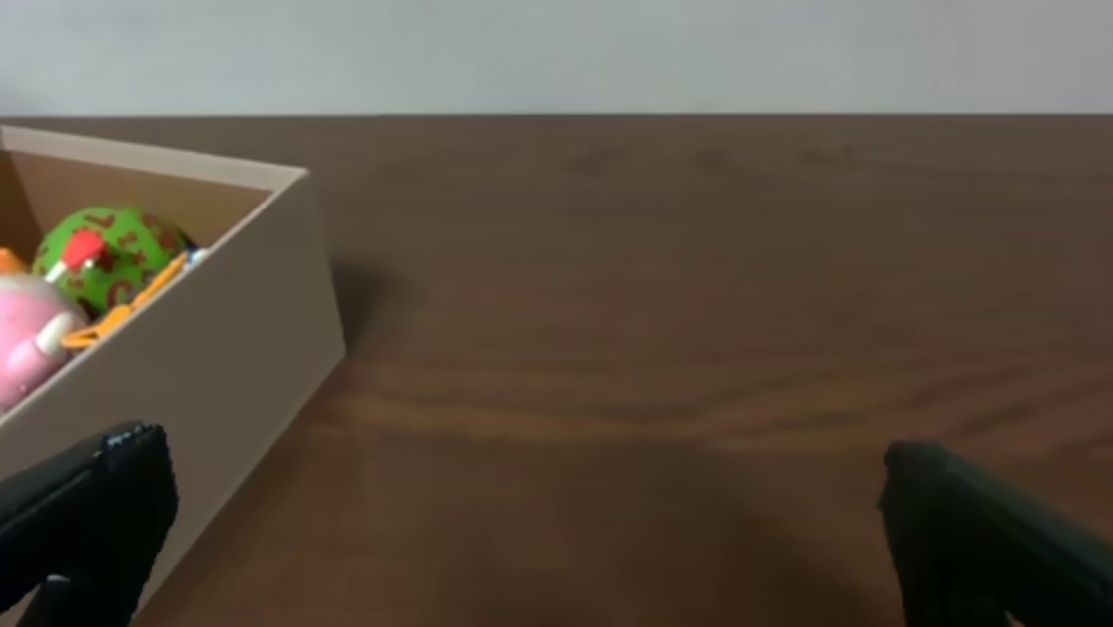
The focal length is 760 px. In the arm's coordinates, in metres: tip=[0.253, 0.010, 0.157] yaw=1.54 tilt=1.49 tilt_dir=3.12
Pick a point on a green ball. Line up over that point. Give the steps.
Green ball: pixel (146, 242)
Where the gripper would land: below the picture
Gap right in the picture ≈ -0.176 m
Gap up in the picture ≈ 0.220 m
Picture right, in the arm's axes = (cos(yaw), sin(yaw)) = (cos(1.54), sin(1.54)) = (0.031, 1.000)
Picture up, in the arm's axes = (-sin(yaw), cos(yaw)) = (-1.000, 0.031)
Move = gap right × picture right + gap up × picture up = -0.176 × (0.031, 1.000) + 0.220 × (-1.000, 0.031) = (-0.225, -0.169) m
New position = tip + move = (0.253, 0.010) + (-0.225, -0.169) = (0.028, -0.159) m
Length of the move = √((-0.225)² + (-0.169)²) = 0.281 m
Lined up to begin with (within 0.02 m)? 0.281 ≥ 0.02, so no
